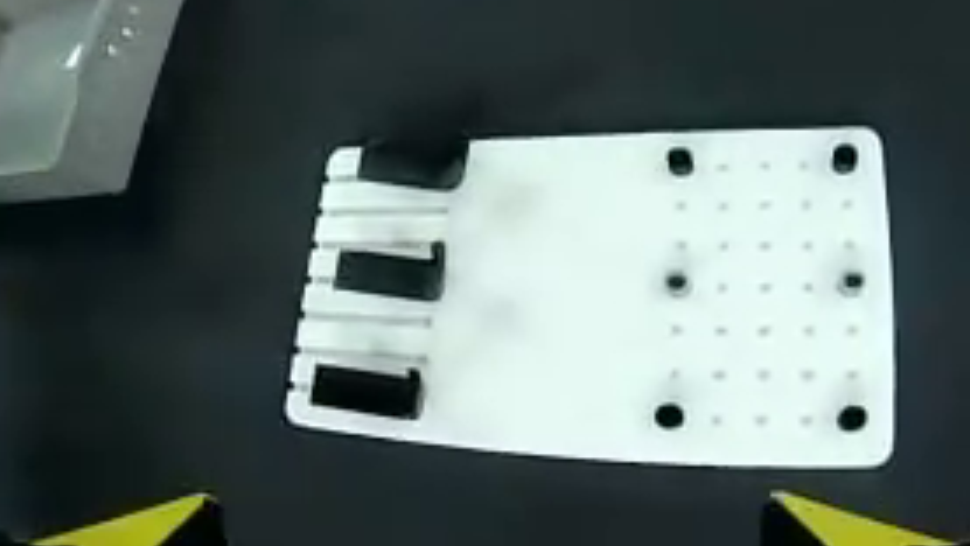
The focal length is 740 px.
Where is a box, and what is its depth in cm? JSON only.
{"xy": [54, 47], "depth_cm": 58.6}
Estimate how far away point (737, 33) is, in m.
0.369
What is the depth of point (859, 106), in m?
0.336
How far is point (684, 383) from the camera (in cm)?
31.8
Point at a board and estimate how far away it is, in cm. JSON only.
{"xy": [614, 292], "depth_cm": 34.1}
